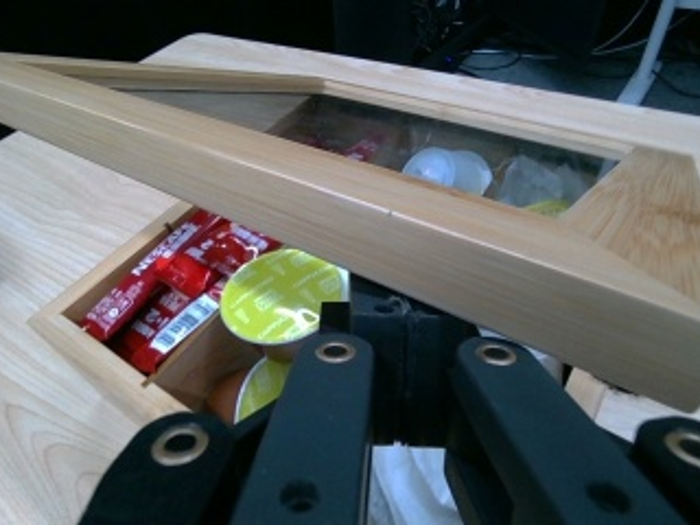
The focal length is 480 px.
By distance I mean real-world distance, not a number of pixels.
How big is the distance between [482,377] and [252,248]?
17.3 cm

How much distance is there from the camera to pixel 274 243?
23.1 centimetres

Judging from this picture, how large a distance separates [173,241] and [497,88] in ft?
1.15

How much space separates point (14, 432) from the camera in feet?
0.88

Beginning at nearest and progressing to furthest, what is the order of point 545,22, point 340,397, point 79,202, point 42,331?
point 340,397 < point 42,331 < point 79,202 < point 545,22

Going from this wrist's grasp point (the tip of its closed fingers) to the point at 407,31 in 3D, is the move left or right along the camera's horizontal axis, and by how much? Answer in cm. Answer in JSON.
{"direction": "right", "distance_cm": 17.9}

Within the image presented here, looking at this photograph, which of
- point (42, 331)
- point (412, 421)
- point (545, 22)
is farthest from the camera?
point (545, 22)

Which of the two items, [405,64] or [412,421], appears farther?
[405,64]

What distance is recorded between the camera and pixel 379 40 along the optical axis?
1.59 metres

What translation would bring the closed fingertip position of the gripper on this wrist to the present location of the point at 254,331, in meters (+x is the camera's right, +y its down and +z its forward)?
(-0.046, 0.021, 0.077)

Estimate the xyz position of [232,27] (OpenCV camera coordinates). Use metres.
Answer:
(-0.311, -0.625, 1.256)

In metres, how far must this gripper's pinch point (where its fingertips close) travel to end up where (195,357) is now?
0.12

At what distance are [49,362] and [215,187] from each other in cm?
26.5

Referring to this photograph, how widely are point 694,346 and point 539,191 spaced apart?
0.20 metres

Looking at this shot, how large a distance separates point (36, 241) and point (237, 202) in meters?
0.37

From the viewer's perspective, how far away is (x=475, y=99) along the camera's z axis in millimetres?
445

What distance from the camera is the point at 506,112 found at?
426 mm

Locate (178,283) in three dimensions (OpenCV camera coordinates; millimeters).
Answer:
(-80, 10, 220)

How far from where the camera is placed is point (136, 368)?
201 mm

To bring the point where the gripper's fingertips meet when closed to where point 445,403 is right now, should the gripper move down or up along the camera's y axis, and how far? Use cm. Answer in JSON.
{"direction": "down", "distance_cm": 1.8}

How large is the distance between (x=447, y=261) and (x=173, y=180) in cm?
7.2

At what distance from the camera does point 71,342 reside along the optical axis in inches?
8.23

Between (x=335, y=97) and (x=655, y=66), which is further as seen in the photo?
(x=655, y=66)

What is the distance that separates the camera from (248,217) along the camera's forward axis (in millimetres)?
99

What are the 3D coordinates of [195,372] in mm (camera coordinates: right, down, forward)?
(-67, 48, 208)

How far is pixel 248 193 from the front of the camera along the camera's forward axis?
0.10m
